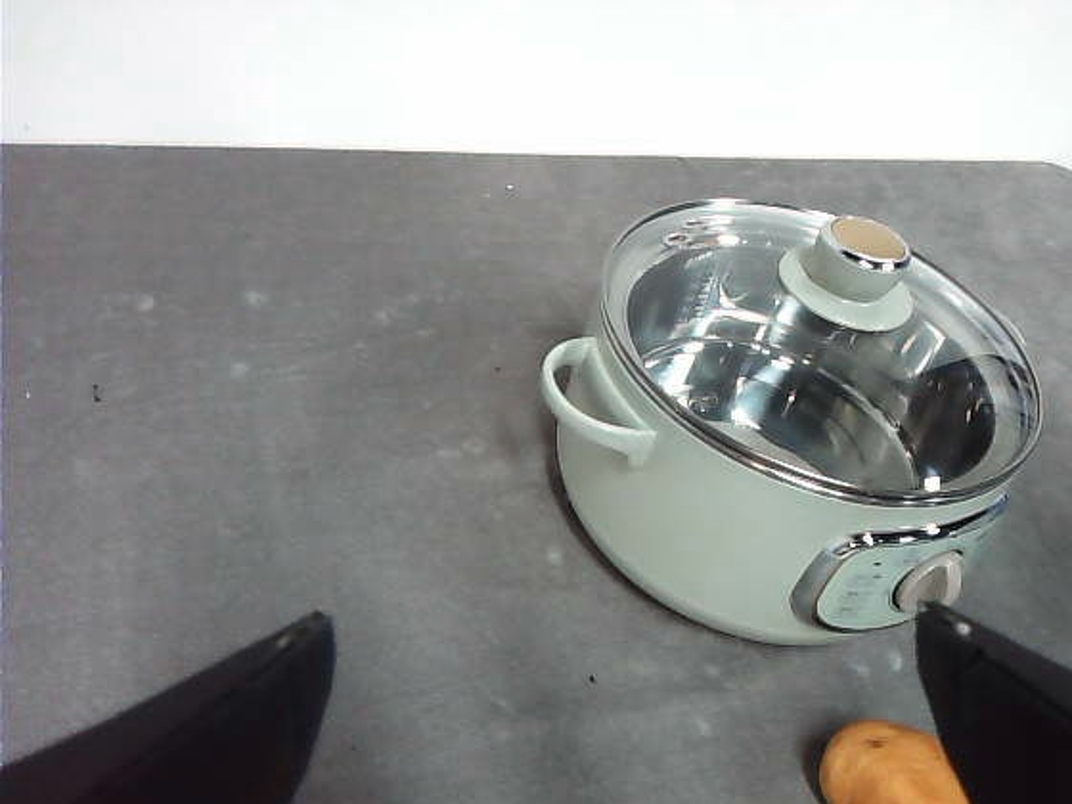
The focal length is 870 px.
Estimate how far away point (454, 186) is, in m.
0.730
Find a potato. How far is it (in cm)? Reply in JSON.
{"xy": [891, 785], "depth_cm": 38.7}
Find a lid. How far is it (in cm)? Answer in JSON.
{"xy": [818, 353], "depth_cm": 53.9}
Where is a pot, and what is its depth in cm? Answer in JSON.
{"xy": [797, 420], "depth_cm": 56.6}
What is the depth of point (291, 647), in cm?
11.5
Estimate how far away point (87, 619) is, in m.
0.403
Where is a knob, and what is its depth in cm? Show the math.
Pixel: (933, 582)
Edge pixels: (895, 593), (961, 573)
Apparent span = sqrt((961 - 895)^2 + (593 - 573)^2) = 69 px
Real span: about 3.3 cm
Depth = focal length * real span / apparent span = 870 * 3.3 / 69 = 41.6 cm
